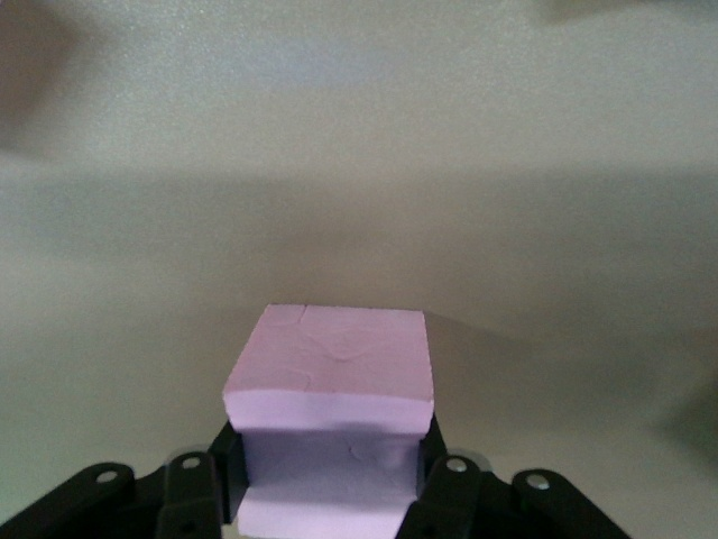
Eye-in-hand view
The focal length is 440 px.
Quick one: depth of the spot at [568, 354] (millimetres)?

180 mm

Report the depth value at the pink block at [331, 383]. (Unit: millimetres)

125 mm

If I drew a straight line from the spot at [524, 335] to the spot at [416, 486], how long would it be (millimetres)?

79 mm

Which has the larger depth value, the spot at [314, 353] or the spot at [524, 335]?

The spot at [524, 335]

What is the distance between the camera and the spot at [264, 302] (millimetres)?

176 mm

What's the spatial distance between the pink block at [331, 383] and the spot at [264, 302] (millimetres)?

62 mm

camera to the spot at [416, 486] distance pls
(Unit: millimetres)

131 mm

